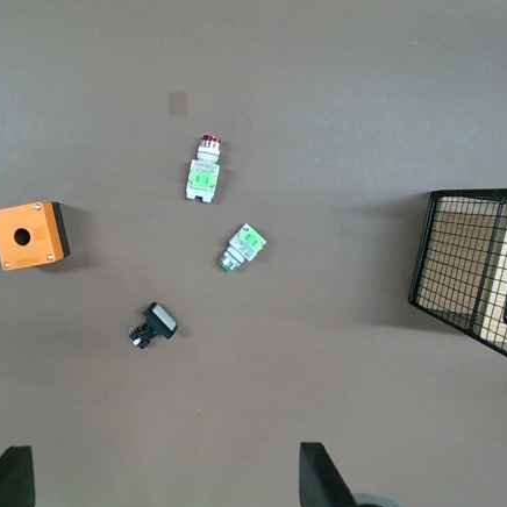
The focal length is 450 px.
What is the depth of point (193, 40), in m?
0.575
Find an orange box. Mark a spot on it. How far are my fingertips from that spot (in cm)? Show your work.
Where the fingertips would meet: at (169, 454), depth ~ 16.4 cm
Orange box: at (29, 235), depth ~ 57.4 cm
Forward = object depth - fingertip depth = 57.4 - 16.4 = 41.0 cm
Right of the fingertips ~ -20.4 cm
Down from the fingertips ~ -12.4 cm
Distance = sqrt(forward**2 + right**2 + down**2) = sqrt(41.0**2 + (-20.4)**2 + (-12.4)**2) = 47.4 cm
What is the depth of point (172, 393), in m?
0.672
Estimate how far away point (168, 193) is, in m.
0.615
